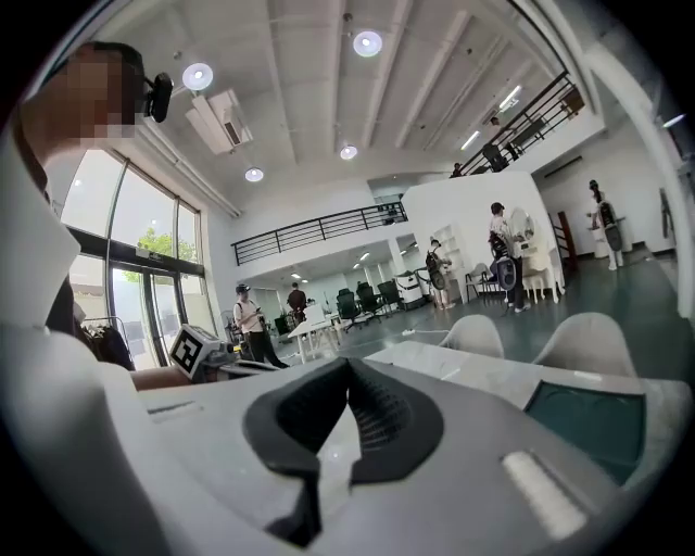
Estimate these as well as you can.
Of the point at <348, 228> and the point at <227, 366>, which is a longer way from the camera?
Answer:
point at <348, 228>
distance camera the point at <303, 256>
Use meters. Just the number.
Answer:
5.18
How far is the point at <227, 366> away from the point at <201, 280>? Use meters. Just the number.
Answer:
4.96
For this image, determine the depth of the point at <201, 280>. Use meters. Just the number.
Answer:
3.49
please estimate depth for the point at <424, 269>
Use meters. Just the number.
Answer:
4.82
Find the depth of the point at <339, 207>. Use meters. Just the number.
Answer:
5.46
